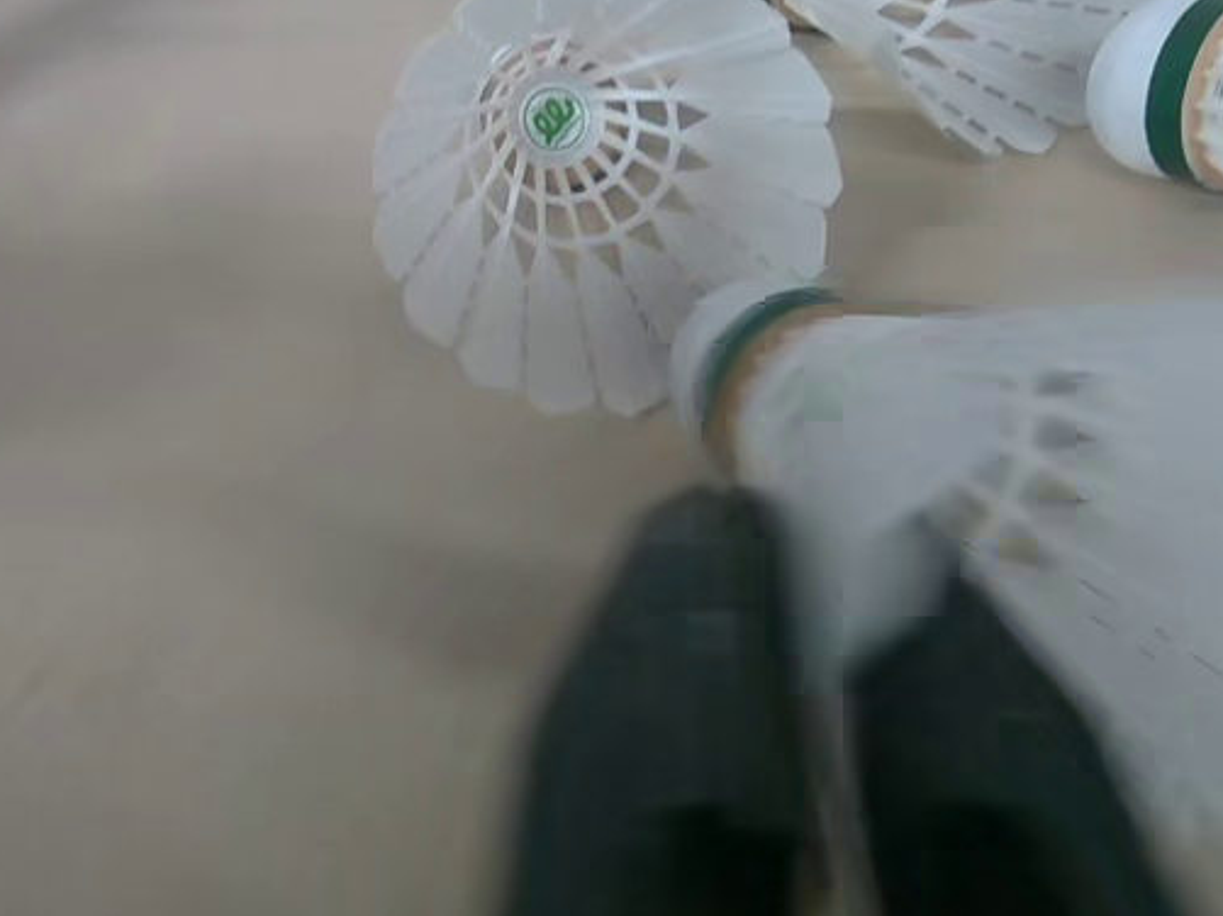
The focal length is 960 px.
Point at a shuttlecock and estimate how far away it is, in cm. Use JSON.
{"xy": [602, 152], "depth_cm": 15.2}
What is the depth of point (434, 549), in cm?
13.7
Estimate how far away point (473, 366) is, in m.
0.147
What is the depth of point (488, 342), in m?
0.148
